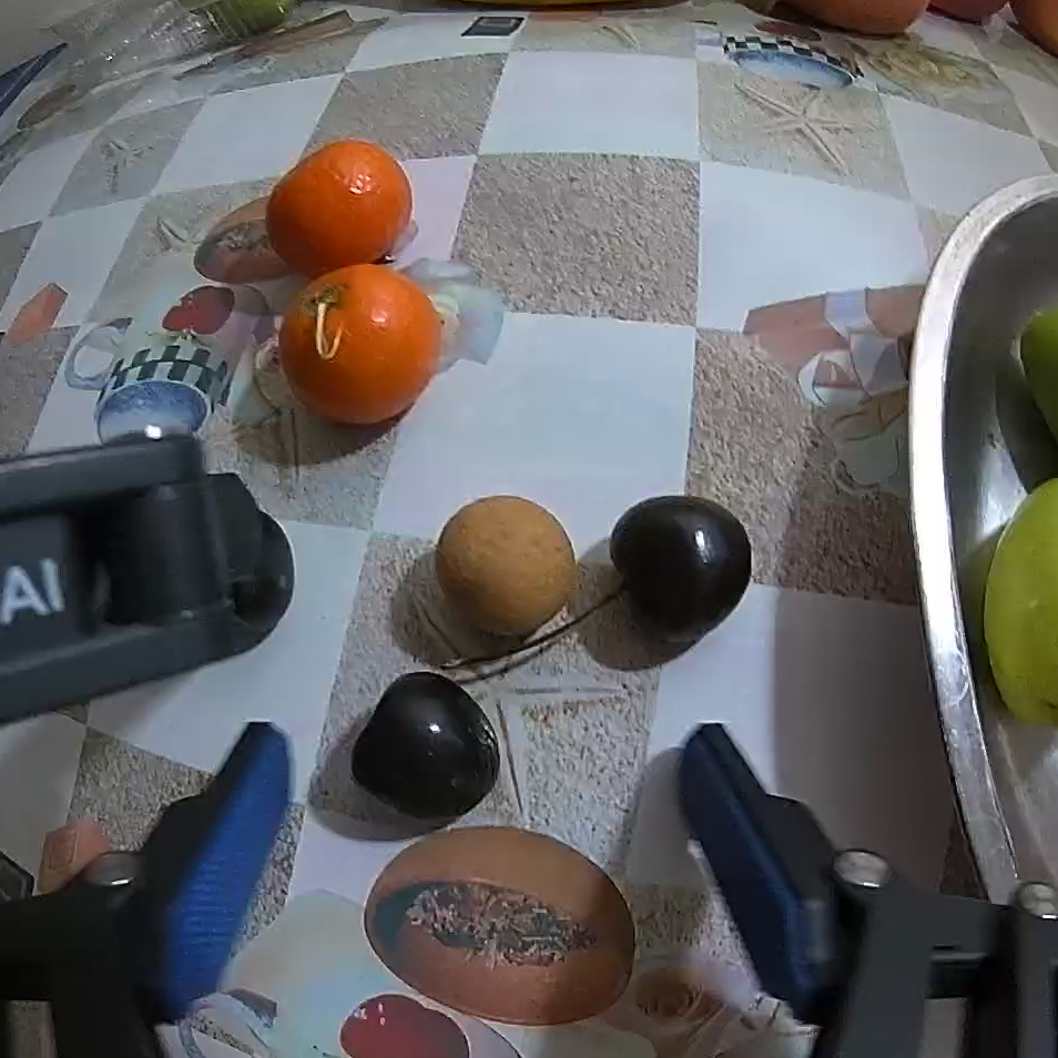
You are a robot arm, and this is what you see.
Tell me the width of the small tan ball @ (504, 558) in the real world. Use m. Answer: 0.025 m
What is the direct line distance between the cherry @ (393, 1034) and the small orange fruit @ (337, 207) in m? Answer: 0.189 m
